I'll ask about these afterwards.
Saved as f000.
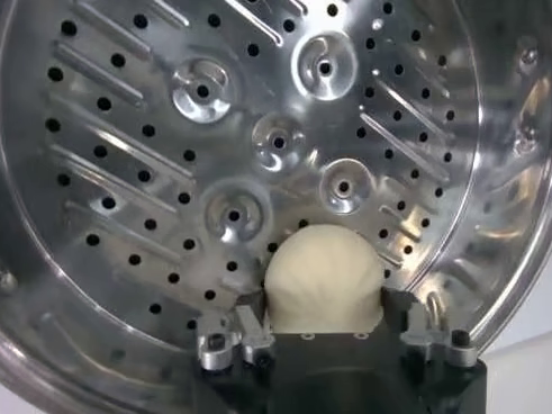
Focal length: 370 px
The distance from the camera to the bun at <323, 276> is 22.5 cm.
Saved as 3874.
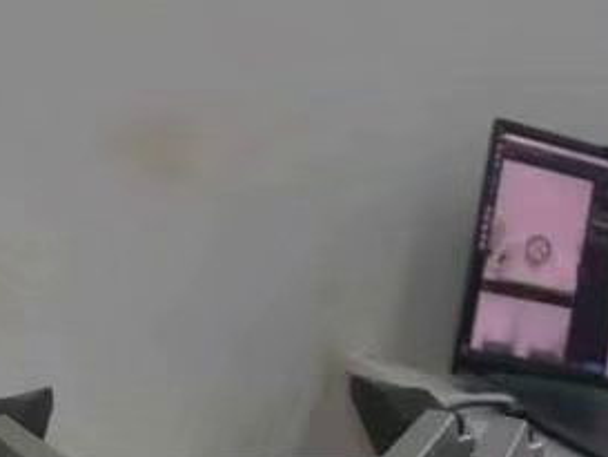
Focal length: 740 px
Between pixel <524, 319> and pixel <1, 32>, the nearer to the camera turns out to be pixel <1, 32>.
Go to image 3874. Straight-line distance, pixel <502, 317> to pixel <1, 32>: 55.5 cm.
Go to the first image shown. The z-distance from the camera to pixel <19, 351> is 17.9 cm.
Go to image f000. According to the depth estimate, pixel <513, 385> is 43.6 cm from the camera.
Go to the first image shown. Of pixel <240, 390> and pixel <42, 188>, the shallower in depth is pixel <240, 390>.
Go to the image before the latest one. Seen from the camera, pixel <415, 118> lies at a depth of 23.0 cm.
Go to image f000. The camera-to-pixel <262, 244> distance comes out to 22.7 cm.
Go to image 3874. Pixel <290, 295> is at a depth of 78.2 cm.
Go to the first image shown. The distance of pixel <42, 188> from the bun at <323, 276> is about 17.4 cm.
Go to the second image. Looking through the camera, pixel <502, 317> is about 75.8 cm away.
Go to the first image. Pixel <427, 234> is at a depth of 24.3 cm.
